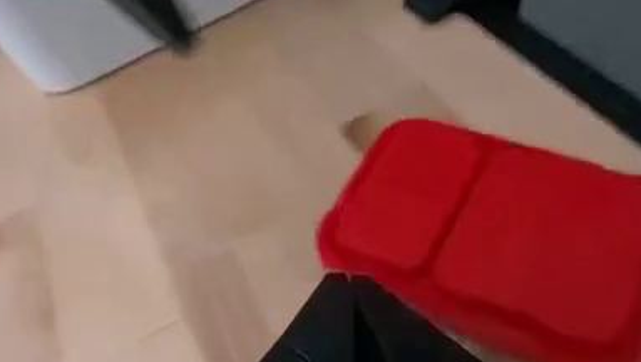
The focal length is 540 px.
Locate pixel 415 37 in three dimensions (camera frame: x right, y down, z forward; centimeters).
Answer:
(4.8, -7.2, 28.0)

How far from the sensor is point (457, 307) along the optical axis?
0.333 feet

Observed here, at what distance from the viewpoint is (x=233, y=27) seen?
0.32 metres

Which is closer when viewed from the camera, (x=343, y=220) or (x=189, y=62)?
(x=343, y=220)

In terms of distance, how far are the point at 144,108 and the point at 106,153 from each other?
0.03 meters

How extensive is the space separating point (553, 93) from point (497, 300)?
6.57 inches

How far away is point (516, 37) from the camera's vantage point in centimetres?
26.7

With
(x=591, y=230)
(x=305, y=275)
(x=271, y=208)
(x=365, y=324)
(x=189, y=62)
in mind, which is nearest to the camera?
(x=365, y=324)

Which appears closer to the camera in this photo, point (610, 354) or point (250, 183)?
point (610, 354)

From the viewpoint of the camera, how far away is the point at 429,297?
0.10 m

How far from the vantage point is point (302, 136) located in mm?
249

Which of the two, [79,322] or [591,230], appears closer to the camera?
[591,230]

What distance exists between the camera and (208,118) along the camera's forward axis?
26.8cm

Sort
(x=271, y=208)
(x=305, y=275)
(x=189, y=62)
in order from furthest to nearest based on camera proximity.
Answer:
(x=189, y=62)
(x=271, y=208)
(x=305, y=275)

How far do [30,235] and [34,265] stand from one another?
1.8 cm

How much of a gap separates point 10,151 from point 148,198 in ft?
0.32

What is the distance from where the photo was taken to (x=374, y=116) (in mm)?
250

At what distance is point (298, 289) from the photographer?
0.20m

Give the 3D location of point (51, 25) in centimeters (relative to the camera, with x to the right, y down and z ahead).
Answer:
(-13.4, -7.7, 26.8)

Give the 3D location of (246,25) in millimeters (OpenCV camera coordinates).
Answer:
(-42, -88, 313)

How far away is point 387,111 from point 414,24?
0.07m

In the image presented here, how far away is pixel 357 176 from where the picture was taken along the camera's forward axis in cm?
12.4

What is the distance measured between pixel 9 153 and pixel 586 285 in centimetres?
27.9
